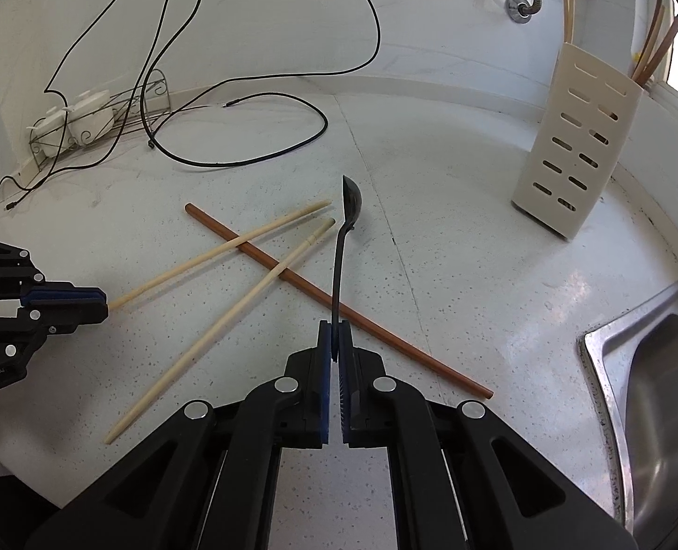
Between the point at x=285, y=82 and the point at x=419, y=371, the object deeper in the scene is the point at x=285, y=82.
The point at x=426, y=217 lies at roughly 0.217 m from the camera.
The distance of the point at x=136, y=245 from the point at x=87, y=245 is about 0.066 m.
Of the point at x=451, y=465 and the point at x=136, y=245, the one nearer the lens is the point at x=451, y=465.
Depth-wise, of the point at x=87, y=245 and the point at x=245, y=58, the nearer is the point at x=87, y=245.
Going straight from the point at x=426, y=217 to the point at x=285, y=82 covers 0.368 m.
